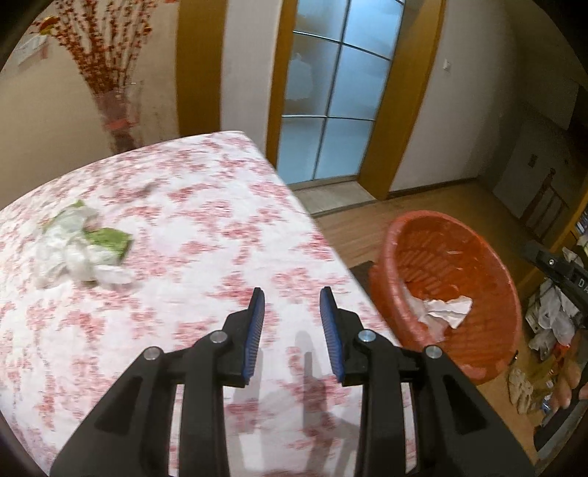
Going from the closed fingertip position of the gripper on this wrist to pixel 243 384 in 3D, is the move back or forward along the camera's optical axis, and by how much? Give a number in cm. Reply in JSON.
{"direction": "back", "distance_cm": 6.6}

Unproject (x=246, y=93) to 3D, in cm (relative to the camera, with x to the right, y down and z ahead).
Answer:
(-17.6, -55.6, 71.2)

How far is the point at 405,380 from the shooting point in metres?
0.064

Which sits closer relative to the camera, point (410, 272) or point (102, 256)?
point (102, 256)

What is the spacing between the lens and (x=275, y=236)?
0.786 ft

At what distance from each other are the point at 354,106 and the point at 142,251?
5.052ft

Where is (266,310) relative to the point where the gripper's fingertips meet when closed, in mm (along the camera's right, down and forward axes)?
(-21, 23, 50)

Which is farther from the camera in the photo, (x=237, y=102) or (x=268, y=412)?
(x=237, y=102)

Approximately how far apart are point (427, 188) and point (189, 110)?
7.205 ft

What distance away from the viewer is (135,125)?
384 mm

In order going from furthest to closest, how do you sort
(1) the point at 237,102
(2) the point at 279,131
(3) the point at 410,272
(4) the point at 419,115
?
1. (4) the point at 419,115
2. (2) the point at 279,131
3. (1) the point at 237,102
4. (3) the point at 410,272

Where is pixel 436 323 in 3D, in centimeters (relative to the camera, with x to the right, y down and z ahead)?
(26.1, 15.1, 32.9)

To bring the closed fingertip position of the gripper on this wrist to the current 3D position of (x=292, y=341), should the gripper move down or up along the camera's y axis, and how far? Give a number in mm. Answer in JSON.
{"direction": "down", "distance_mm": 44}

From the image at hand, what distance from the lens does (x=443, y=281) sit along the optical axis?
38.8 cm

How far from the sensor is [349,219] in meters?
1.496

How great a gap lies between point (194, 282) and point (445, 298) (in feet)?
1.516

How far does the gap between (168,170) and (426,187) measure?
2.267 m

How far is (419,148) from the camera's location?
145.8cm

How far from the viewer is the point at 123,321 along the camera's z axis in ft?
0.476

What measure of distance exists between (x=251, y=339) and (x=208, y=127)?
858mm

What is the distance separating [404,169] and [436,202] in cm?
66.5

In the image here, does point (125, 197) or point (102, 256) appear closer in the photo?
point (102, 256)

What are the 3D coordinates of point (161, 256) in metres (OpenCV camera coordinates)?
(-0.131, 0.017, 0.199)

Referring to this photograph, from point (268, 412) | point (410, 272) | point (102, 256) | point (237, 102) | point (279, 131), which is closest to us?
point (268, 412)

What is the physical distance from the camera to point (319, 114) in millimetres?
1249

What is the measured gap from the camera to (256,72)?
2.181 feet

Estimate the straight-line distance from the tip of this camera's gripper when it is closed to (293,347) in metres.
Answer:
0.057
